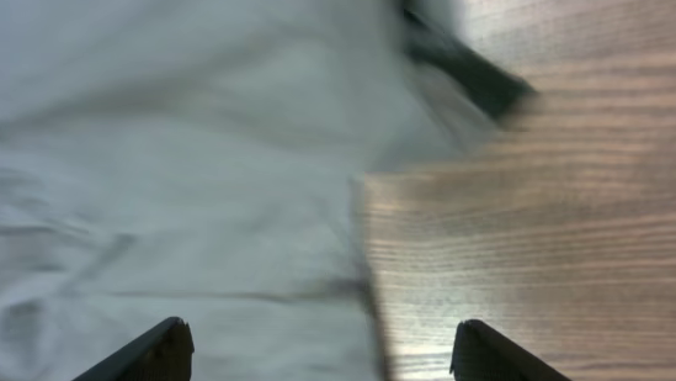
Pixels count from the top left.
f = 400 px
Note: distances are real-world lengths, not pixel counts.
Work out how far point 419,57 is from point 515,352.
17.3 centimetres.

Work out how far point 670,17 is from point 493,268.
14.2 centimetres.

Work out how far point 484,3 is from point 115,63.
23.7 centimetres.

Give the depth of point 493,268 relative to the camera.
23.0 centimetres.

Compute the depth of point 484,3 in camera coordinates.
20.1 centimetres.

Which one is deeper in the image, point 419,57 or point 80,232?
Point 80,232.

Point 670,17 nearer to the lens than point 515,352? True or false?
False.

